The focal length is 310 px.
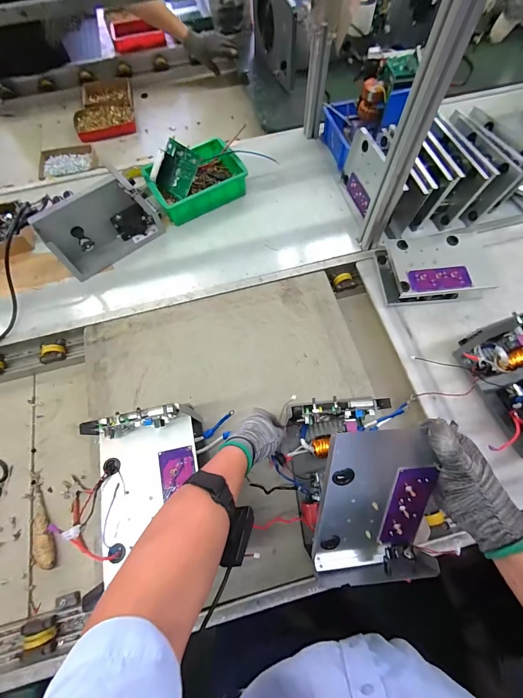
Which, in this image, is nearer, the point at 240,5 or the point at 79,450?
the point at 79,450

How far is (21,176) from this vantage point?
124.7cm

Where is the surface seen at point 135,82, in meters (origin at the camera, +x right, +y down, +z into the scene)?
(-0.477, -1.008, 1.184)

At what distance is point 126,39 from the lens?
1168 mm

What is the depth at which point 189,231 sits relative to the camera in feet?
2.74

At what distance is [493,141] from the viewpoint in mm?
741

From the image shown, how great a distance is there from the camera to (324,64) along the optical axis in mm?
792

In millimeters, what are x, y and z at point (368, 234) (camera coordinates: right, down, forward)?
(256, -274, 746)

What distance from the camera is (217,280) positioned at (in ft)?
2.56

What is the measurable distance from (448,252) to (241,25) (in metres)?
1.20

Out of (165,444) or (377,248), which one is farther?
(377,248)

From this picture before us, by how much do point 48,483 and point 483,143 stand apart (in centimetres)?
127.3

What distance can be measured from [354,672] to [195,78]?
164.0 cm

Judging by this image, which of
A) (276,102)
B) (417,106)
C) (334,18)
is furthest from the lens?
(276,102)

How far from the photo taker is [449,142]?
739 mm

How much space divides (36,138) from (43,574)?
1498 millimetres

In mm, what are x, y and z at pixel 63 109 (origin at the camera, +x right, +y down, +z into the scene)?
(-759, -915, 1194)

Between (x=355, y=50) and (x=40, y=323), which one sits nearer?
(x=40, y=323)

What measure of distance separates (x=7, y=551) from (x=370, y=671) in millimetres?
704

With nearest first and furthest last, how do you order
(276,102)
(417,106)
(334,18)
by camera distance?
(417,106)
(334,18)
(276,102)

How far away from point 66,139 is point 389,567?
1.59 metres

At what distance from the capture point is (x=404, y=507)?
40.6 cm

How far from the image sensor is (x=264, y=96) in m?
1.06
